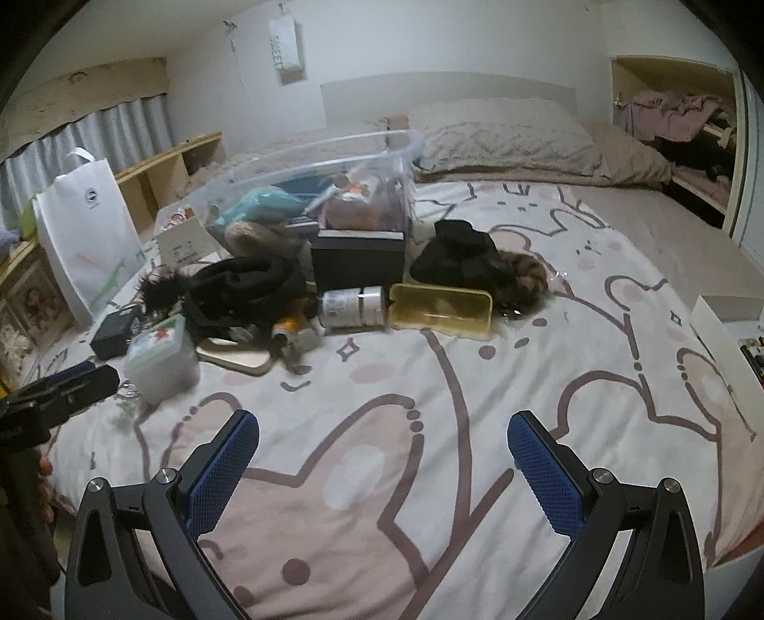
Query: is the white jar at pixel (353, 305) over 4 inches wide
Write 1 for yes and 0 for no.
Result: 0
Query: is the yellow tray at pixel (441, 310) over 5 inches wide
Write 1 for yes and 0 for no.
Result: 0
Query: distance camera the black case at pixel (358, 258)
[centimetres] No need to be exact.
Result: 34 centimetres
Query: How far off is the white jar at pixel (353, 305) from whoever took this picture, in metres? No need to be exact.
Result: 0.35 metres
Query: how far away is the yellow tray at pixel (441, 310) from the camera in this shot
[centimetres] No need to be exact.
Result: 36 centimetres
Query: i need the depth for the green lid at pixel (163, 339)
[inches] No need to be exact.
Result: 12 inches
